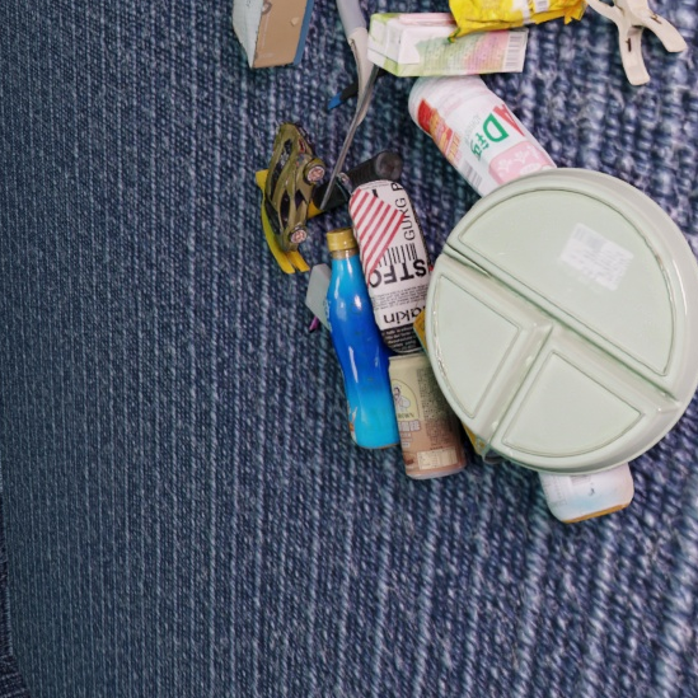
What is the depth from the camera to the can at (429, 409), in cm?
110.0
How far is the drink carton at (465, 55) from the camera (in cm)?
93.7
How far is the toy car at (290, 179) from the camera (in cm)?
124.9
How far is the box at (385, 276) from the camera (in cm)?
110.9
